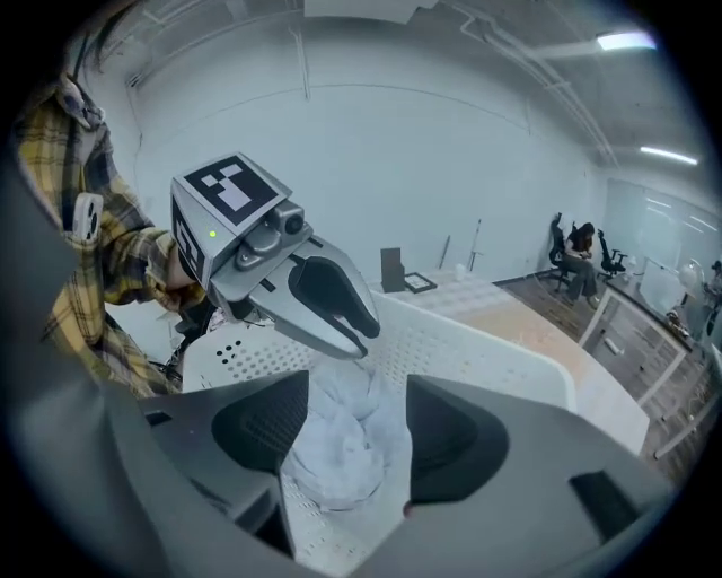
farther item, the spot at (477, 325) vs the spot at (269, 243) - the spot at (477, 325)
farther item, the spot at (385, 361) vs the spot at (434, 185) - the spot at (434, 185)
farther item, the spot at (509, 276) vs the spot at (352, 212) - the spot at (509, 276)
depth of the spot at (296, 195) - 119 cm
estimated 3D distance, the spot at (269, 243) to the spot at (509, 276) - 282 cm
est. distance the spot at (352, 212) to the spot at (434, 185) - 78 cm
